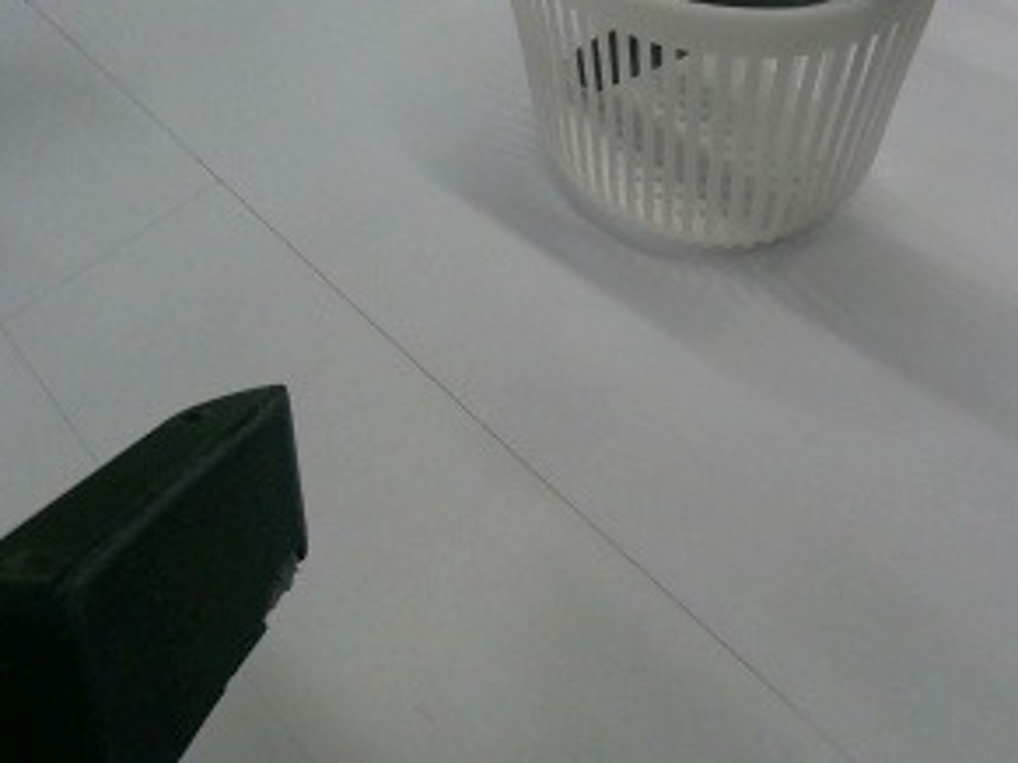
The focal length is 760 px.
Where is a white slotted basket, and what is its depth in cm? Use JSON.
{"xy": [711, 106], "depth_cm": 20.7}
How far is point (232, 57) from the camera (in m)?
0.344
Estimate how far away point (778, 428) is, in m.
0.226
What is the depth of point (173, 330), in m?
0.263
